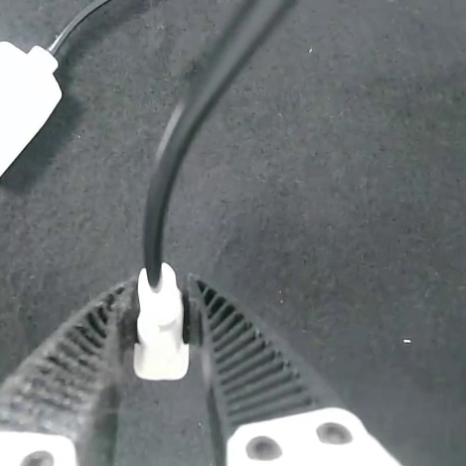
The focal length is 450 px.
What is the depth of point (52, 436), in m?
0.08
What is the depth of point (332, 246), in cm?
18.3
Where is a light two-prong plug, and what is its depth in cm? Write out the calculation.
Position in the image: (156, 339)
Edges: (137, 321), (182, 321)
Apparent size = 182 - 137 = 45 px
Physical size ≈ 1.2 cm
Depth = focal length · physical size / apparent size = 450 · 1.2 / 45 = 12.0 cm
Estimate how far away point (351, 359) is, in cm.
17.6
